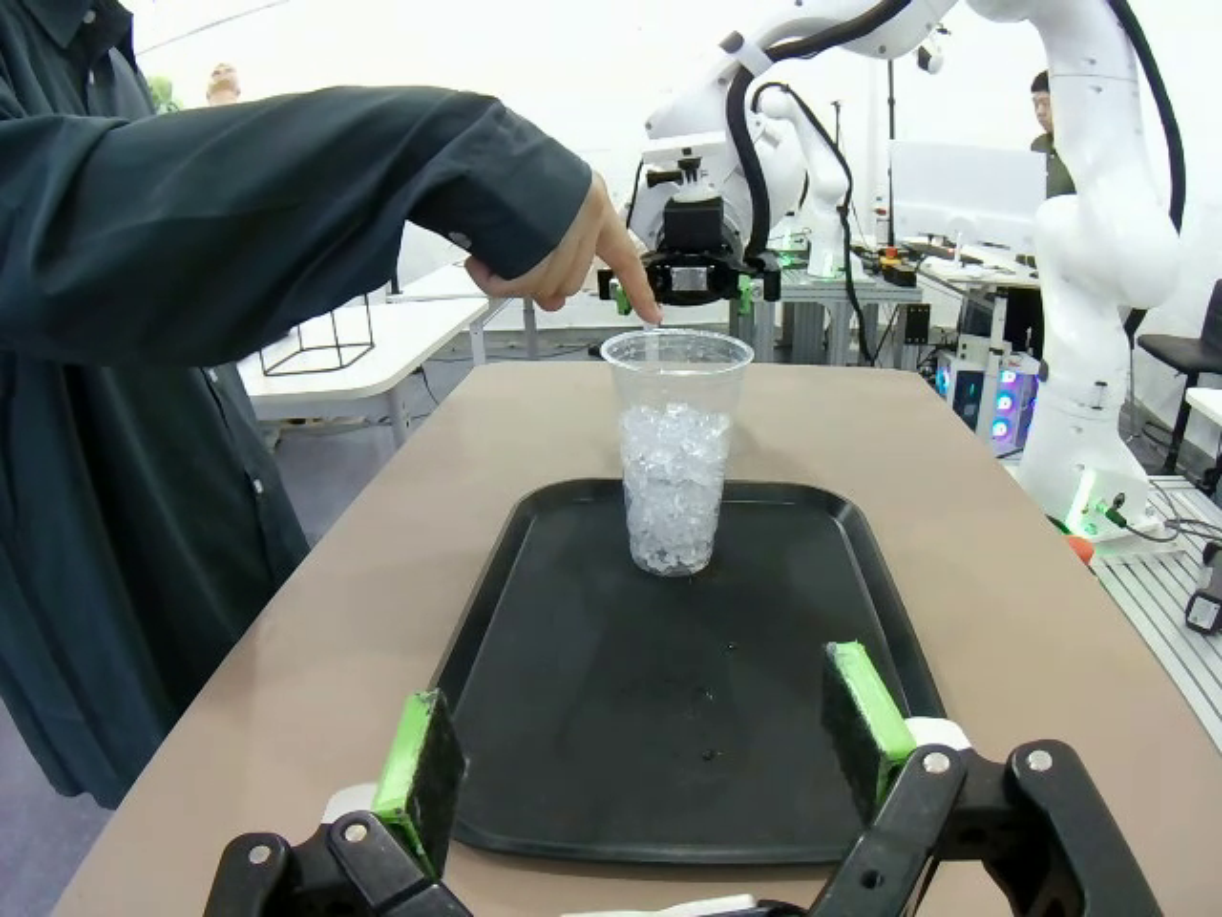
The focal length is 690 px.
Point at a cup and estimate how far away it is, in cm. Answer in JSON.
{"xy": [676, 455], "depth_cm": 40.7}
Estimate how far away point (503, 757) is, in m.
0.319
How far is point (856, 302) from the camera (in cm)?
216.0
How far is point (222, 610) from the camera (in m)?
0.444
